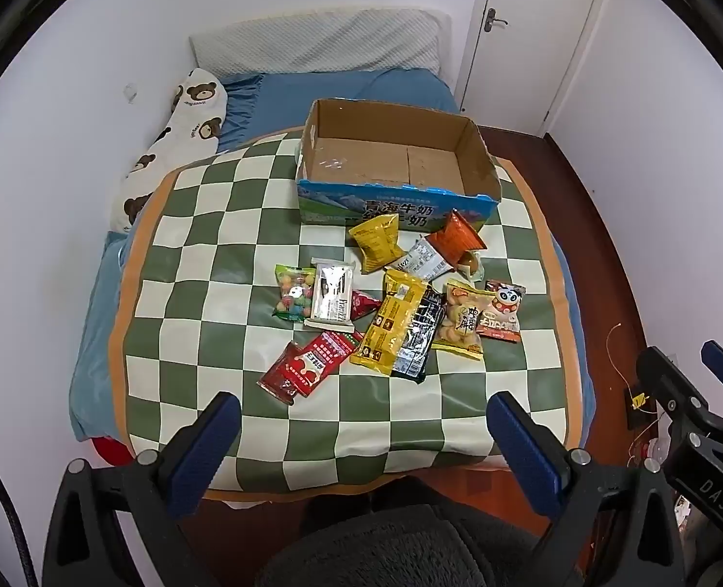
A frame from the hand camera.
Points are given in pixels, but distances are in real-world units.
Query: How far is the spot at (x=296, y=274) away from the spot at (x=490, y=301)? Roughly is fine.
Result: 309 millimetres
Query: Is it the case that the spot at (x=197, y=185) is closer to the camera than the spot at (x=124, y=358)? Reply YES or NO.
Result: NO
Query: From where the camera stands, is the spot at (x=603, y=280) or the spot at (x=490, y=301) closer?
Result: The spot at (x=490, y=301)
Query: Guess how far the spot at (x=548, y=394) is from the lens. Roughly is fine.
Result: 391 millimetres
